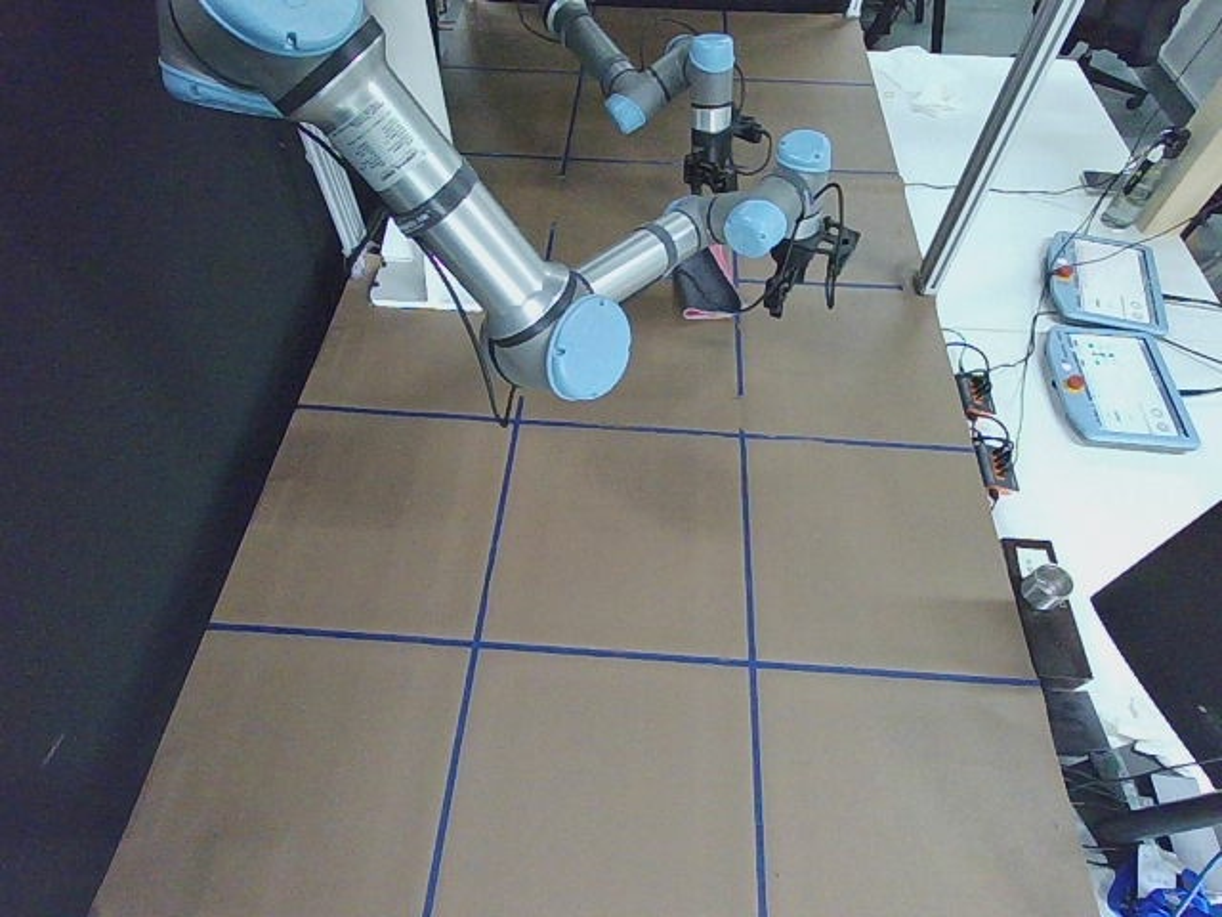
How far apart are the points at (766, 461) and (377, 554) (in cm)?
65.9
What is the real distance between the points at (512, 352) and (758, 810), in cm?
65.3
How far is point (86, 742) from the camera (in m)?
0.94
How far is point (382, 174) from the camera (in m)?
0.64
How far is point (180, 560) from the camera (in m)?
1.13
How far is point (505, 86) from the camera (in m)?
1.90
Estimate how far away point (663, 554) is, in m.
1.11
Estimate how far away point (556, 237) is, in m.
1.55
